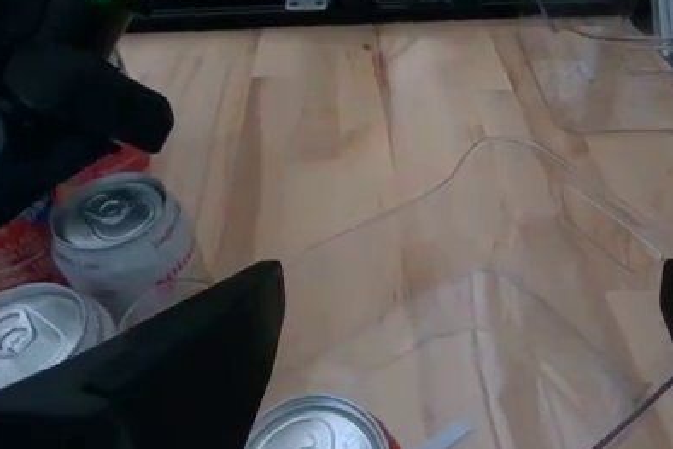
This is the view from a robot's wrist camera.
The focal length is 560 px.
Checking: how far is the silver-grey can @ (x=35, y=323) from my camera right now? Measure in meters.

About 0.227 m.

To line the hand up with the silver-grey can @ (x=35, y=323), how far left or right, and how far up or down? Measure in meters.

Left by 0.169 m; down by 0.074 m.

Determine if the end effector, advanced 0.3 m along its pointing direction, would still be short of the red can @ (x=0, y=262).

No.

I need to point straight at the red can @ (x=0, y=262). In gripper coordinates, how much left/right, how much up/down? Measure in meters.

Left by 0.225 m; down by 0.075 m.

